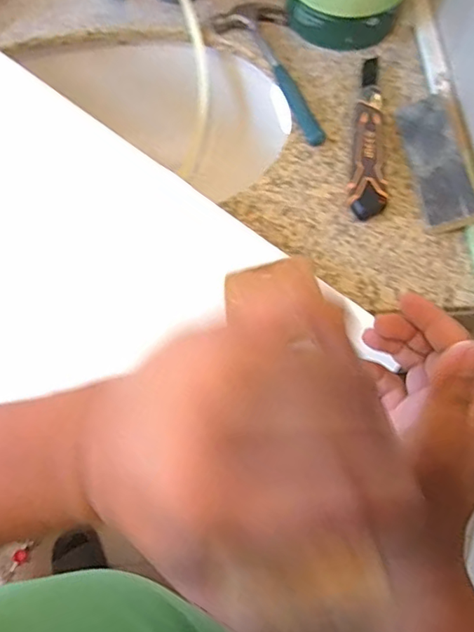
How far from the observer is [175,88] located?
77.6cm

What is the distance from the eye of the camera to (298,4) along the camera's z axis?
27.46 inches

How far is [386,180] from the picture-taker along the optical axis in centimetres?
62.2

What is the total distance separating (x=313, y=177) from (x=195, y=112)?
0.262 metres

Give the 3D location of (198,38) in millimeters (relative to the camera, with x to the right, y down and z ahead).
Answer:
(-53, -389, 732)

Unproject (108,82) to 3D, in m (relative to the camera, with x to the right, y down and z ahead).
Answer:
(-0.191, -0.346, 0.776)

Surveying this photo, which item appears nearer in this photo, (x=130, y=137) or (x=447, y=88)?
(x=447, y=88)

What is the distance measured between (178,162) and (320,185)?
11.41 inches

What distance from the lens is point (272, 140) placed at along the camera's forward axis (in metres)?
0.810

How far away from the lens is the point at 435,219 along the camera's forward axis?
0.584 metres

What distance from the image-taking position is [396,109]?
2.172 feet

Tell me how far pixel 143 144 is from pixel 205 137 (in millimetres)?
100

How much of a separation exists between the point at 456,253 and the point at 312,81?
300mm

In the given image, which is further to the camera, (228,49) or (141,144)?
(141,144)

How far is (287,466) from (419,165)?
0.541 meters

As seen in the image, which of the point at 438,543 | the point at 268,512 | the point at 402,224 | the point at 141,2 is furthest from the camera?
the point at 141,2

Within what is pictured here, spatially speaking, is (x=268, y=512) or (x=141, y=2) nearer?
(x=268, y=512)

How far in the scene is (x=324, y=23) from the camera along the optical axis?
69.9 cm

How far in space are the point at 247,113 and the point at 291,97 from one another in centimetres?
15.4

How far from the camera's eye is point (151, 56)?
2.486 ft

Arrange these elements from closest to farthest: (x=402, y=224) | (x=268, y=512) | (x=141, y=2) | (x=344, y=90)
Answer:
(x=268, y=512)
(x=402, y=224)
(x=344, y=90)
(x=141, y=2)

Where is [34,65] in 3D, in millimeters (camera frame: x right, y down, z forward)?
(-290, -358, 748)

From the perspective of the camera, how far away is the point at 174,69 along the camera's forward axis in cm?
76.4
